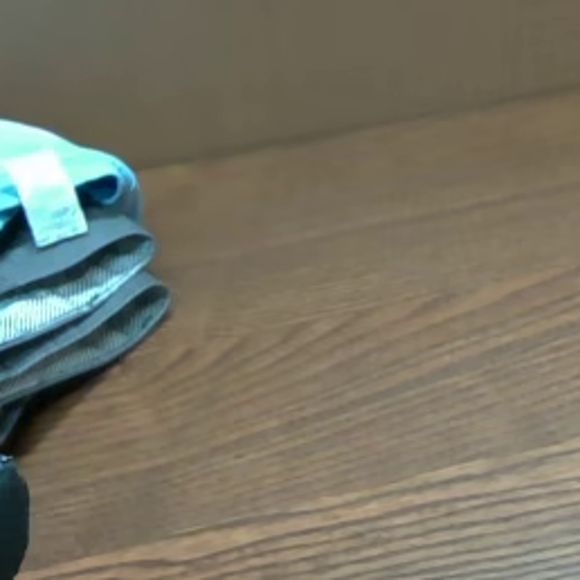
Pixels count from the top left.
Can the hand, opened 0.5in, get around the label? No.
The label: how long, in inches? Approximately 1.9in.
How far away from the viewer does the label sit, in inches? Approximately 14.5in.
